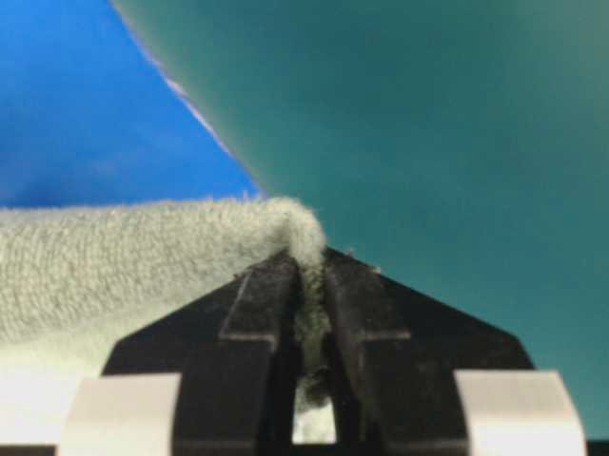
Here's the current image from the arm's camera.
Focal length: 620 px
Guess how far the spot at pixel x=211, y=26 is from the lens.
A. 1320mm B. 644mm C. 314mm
C
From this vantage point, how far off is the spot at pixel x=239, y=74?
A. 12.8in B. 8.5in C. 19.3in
A
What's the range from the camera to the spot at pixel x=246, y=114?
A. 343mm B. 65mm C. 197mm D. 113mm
A
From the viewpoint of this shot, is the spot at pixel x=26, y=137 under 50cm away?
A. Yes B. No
A
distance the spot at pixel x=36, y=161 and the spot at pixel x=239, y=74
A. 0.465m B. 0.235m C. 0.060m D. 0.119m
D
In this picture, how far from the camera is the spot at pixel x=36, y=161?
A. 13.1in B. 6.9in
A
